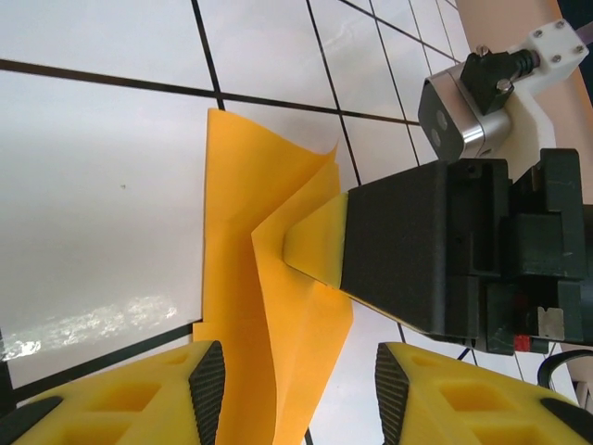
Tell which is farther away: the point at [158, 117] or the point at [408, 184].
the point at [158, 117]
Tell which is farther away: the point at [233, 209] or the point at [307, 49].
the point at [307, 49]
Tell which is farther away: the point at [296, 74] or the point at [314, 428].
the point at [296, 74]
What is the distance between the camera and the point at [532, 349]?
12.7 centimeters
